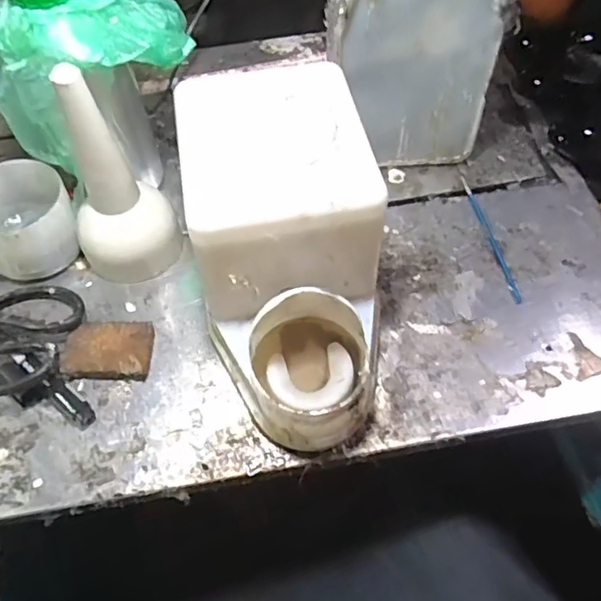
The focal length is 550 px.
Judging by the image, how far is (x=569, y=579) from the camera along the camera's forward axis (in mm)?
1093

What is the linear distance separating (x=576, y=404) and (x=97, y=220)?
424mm

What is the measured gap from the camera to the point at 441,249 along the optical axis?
51.8 centimetres

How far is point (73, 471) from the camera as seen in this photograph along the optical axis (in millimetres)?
411

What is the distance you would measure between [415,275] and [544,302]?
11.6cm

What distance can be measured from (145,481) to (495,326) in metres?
0.312

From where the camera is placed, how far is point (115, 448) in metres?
0.420

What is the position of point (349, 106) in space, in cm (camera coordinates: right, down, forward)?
(3.6, -14.1, 39.6)

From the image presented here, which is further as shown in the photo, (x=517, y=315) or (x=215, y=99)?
(x=517, y=315)

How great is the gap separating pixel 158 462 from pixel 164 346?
9.9 centimetres

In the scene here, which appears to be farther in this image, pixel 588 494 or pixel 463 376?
pixel 588 494

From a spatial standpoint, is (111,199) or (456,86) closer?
(111,199)

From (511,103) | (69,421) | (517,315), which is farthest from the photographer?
(511,103)

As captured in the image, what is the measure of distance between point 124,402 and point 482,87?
16.55 inches

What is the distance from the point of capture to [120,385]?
17.69 inches

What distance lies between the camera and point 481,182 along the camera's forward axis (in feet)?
1.875

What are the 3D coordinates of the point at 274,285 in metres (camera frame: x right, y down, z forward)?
(-0.019, -0.011, 0.396)

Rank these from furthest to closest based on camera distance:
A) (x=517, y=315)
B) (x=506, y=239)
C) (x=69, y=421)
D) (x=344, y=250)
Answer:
(x=506, y=239) > (x=517, y=315) > (x=69, y=421) > (x=344, y=250)

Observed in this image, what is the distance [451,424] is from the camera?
43.0 cm

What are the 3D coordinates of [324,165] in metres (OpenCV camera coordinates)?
(0.016, -0.090, 0.366)

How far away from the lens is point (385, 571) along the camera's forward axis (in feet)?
1.804

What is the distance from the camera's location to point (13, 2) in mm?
391

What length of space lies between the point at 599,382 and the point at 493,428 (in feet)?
0.339
